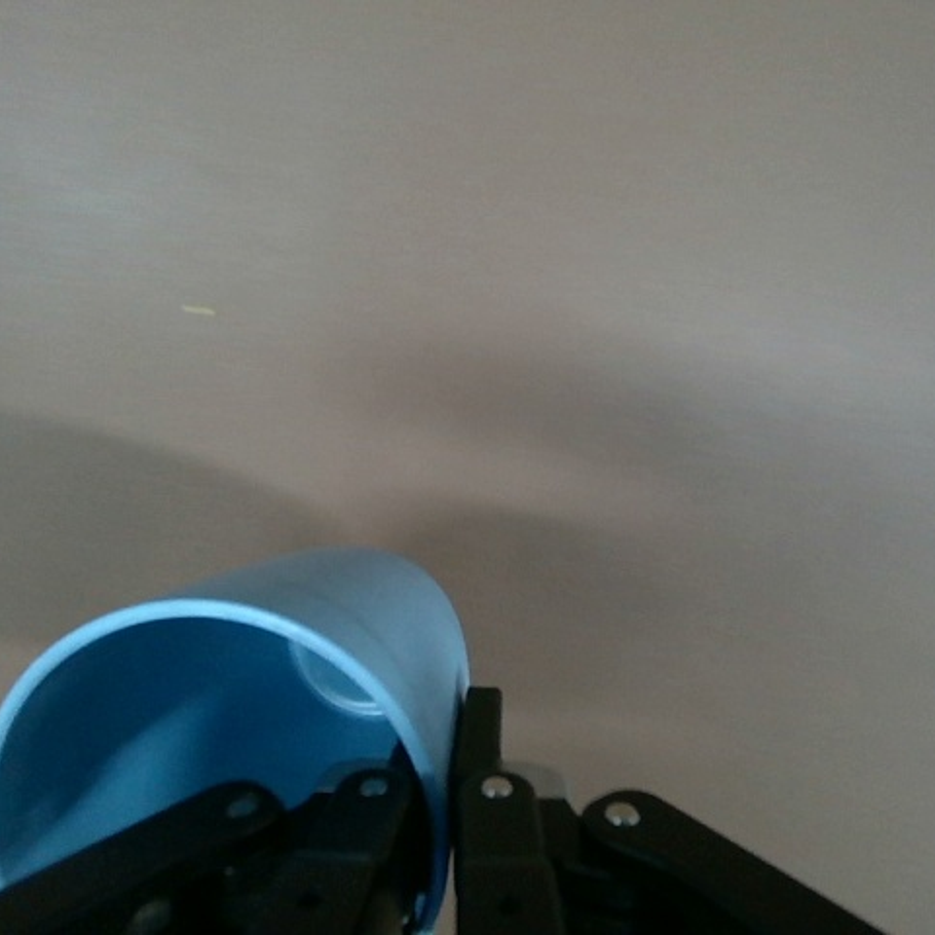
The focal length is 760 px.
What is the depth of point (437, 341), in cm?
26.0
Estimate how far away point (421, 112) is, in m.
0.242
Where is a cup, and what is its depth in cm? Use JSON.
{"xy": [203, 711], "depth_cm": 17.9}
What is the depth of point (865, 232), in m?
0.279
